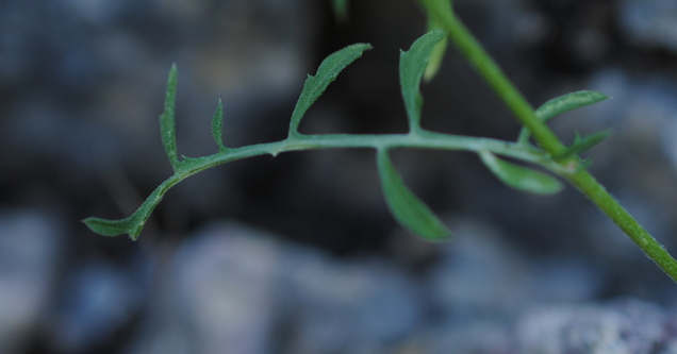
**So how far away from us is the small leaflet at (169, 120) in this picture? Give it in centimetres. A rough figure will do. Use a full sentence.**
The distance between the lens and the small leaflet at (169, 120) is 11 centimetres.

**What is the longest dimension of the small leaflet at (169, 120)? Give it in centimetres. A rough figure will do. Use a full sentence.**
Measured along its longest side, the small leaflet at (169, 120) is about 1 centimetre.

